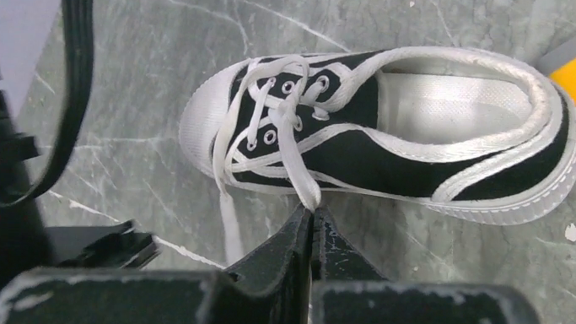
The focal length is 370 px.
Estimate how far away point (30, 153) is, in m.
0.116
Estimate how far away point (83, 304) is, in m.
0.033
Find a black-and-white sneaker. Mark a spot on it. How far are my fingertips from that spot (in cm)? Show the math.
Where the fingertips would meet: at (315, 213), depth ~ 14.9 cm
Black-and-white sneaker: at (432, 126), depth ~ 19.0 cm
Forward = object depth - fingertip depth = 19.0 - 14.9 = 4.1 cm
Right of the fingertips ~ 5.9 cm
Down from the fingertips ~ -4.0 cm
Distance = sqrt(forward**2 + right**2 + down**2) = sqrt(4.1**2 + 5.9**2 + (-4.0)**2) = 8.2 cm
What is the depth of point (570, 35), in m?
0.201
